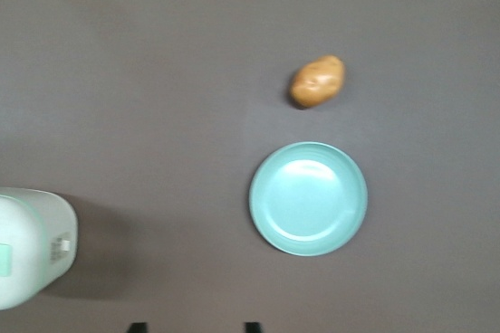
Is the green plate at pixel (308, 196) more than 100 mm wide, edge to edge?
yes
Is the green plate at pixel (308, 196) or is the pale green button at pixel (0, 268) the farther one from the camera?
the green plate
